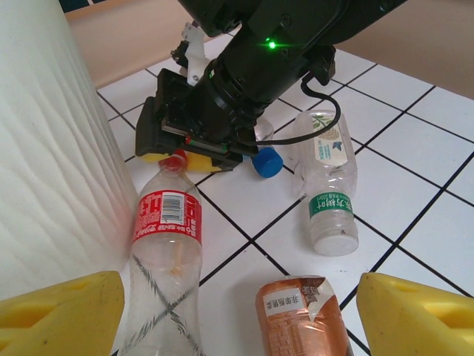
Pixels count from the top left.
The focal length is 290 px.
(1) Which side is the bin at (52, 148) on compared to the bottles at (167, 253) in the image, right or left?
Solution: Left
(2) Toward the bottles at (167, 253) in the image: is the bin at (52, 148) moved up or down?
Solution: Down
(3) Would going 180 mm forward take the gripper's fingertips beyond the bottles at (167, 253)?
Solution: Yes
